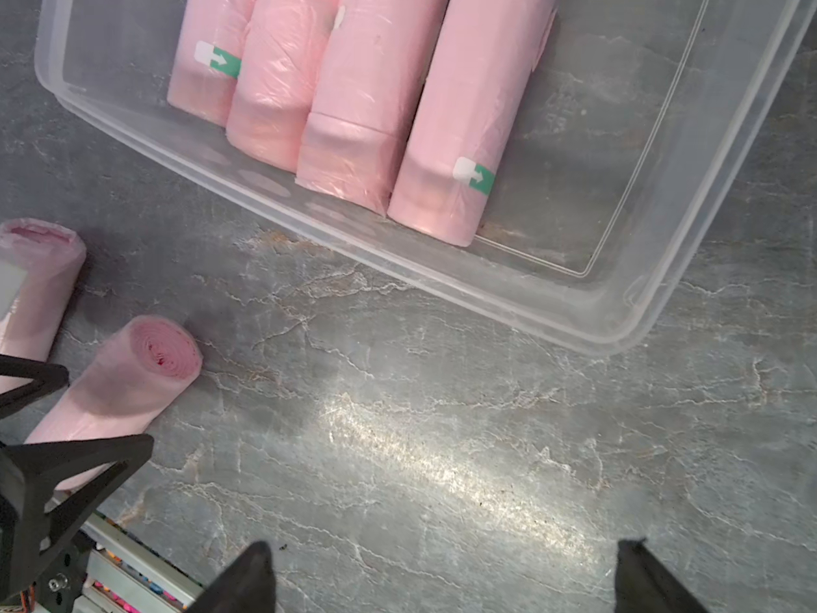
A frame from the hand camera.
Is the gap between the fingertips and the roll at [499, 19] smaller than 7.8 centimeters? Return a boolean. false
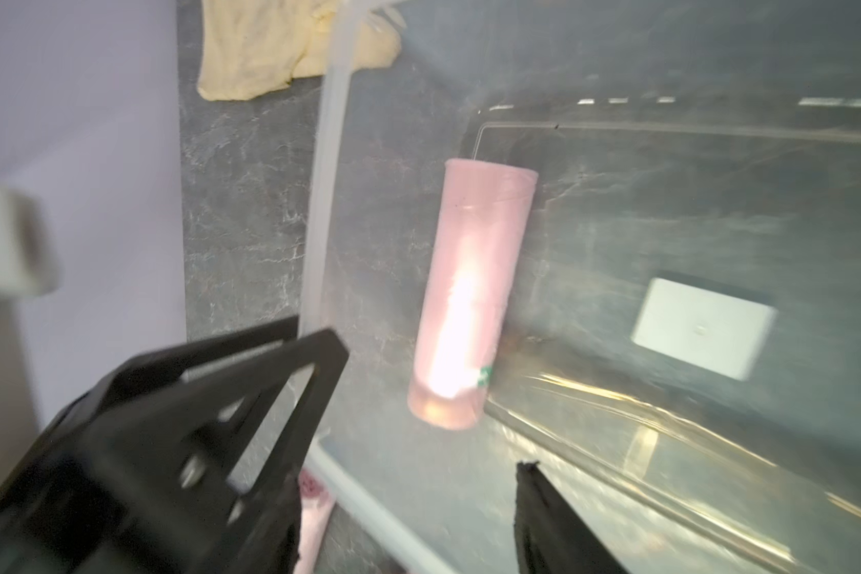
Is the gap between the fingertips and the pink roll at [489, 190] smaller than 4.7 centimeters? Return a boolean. false
